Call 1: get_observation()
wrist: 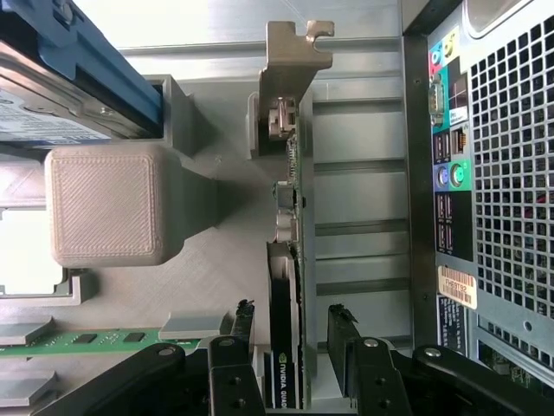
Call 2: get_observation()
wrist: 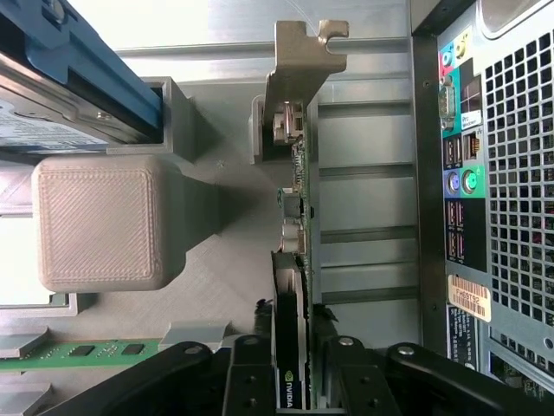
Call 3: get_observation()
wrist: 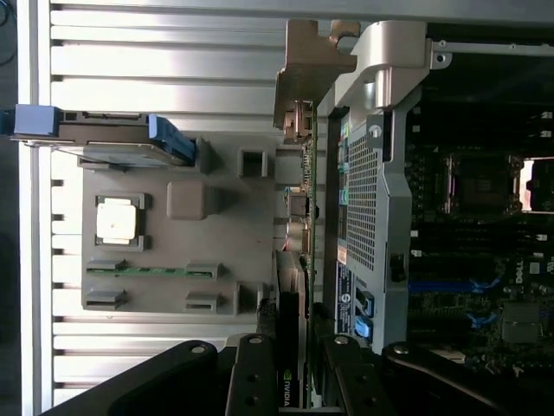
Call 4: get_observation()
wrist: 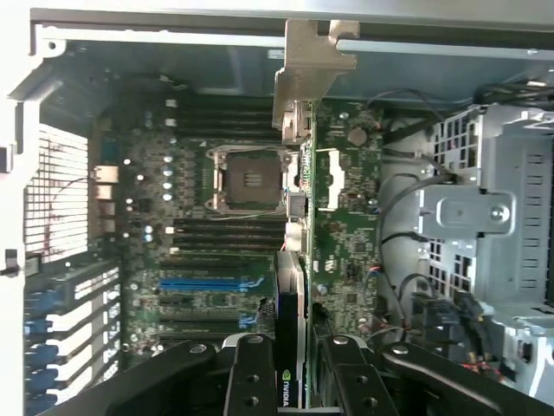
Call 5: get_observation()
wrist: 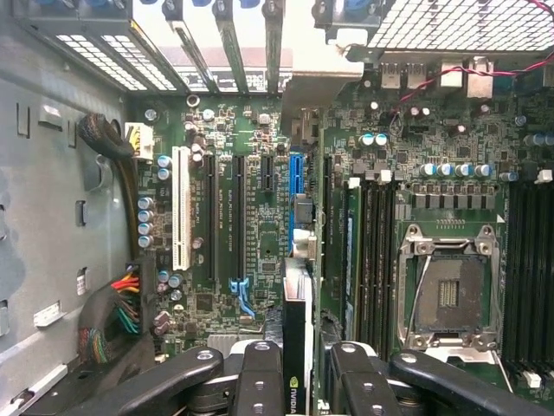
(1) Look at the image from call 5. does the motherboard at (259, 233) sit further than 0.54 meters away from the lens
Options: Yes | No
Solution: No
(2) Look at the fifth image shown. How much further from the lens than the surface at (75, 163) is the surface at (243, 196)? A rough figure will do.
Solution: 0.06 meters
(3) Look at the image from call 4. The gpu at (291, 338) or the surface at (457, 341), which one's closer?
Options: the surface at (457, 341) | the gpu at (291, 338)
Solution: the gpu at (291, 338)
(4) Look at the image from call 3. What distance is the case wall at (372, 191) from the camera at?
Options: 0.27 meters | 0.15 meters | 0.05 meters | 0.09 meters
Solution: 0.27 meters
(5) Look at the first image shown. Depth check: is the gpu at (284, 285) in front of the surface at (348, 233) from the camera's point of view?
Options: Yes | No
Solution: Yes
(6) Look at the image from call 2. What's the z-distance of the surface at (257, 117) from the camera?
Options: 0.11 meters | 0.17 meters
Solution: 0.17 meters
